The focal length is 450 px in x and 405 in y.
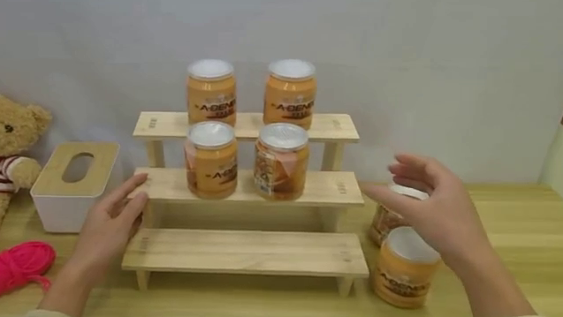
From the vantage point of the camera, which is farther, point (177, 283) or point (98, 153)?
point (98, 153)

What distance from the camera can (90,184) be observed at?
2.032 ft

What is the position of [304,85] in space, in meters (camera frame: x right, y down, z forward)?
(0.028, -0.102, 0.569)

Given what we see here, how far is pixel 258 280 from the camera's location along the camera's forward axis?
1.934 feet

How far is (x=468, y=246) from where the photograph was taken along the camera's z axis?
0.450 metres

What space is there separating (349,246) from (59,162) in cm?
43.0

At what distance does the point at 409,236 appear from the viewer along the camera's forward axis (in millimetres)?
560

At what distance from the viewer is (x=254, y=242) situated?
0.582 meters

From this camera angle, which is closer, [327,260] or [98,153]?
[327,260]

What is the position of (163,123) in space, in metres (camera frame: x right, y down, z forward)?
(-0.162, -0.053, 0.601)

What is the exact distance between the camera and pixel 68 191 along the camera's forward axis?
60.4cm

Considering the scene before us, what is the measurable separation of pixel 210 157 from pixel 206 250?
0.433 feet

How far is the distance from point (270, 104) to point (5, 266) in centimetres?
39.9

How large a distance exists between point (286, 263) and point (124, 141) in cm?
36.5

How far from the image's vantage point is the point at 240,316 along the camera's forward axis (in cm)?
55.1

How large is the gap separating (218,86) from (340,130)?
0.580 feet

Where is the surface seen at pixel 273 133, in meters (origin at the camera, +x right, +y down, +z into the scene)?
(-0.010, -0.033, 0.539)

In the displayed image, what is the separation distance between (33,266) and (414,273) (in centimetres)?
46.5

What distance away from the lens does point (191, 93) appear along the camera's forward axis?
0.557 meters

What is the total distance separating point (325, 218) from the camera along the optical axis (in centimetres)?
70.0

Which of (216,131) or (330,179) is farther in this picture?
(330,179)
